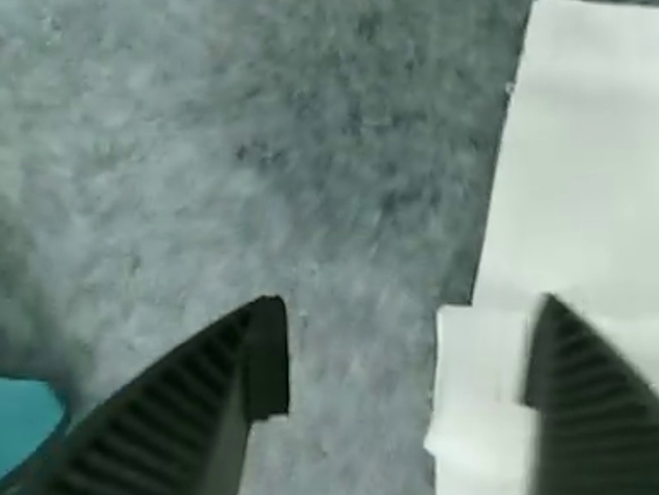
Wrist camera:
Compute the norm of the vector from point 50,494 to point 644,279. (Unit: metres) about 0.115 m
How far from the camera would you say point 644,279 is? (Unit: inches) about 6.1 in
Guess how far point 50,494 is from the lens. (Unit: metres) about 0.088 m
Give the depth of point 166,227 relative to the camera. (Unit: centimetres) about 15.7 cm
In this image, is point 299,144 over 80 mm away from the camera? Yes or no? yes
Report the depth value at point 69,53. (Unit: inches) about 5.8 in
